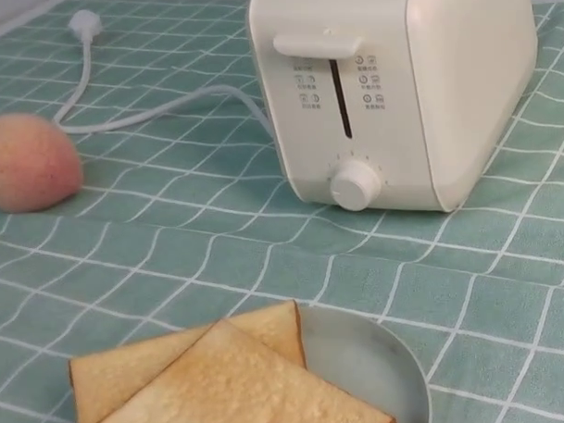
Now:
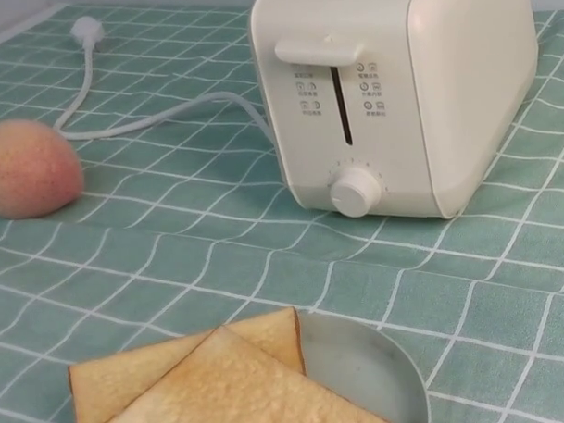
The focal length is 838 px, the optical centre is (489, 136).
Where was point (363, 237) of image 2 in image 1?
[363, 230]
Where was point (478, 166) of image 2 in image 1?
[478, 159]
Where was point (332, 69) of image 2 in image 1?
[331, 62]
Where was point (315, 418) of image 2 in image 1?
[316, 412]
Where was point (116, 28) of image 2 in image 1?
[114, 21]
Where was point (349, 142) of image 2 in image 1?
[349, 135]
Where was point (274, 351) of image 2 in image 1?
[275, 344]
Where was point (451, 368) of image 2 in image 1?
[452, 362]
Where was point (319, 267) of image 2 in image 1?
[319, 261]
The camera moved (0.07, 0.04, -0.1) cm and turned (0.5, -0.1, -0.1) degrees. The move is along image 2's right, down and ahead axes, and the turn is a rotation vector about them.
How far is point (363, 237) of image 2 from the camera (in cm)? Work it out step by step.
Same point in image 1: (363, 230)
Lens distortion: small
Corrected for the turn = (363, 230) rotated by (-0.5, 0.1, 0.1) degrees = (364, 237)
Shift in x = 364 - 363 = 1 px, too small to triangulate
Depth by eye ≈ 57.7 cm
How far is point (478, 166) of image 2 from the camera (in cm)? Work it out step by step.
Same point in image 1: (478, 159)
Lens distortion: small
Corrected for the turn = (478, 159) rotated by (-0.5, 0.1, 0.1) degrees = (479, 166)
Shift in x = 479 - 478 = 1 px, too small to triangulate
Depth by eye ≈ 57.7 cm
